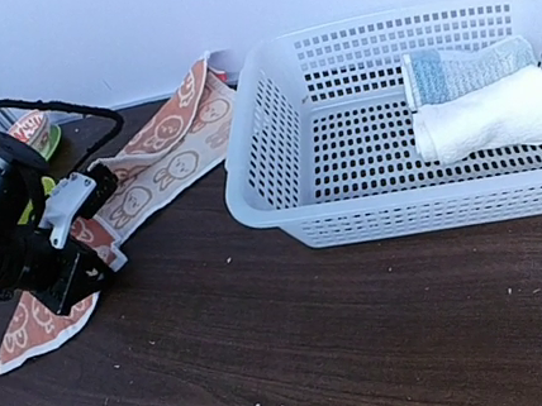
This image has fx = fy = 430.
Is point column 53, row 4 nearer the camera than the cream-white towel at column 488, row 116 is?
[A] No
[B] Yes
A
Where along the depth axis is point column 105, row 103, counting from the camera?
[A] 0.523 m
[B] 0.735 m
B
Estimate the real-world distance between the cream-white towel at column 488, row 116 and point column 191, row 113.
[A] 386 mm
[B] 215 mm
A
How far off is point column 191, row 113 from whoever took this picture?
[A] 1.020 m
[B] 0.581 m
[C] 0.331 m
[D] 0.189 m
B
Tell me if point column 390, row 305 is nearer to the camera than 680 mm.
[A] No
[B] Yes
B
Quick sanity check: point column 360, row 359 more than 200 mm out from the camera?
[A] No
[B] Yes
B
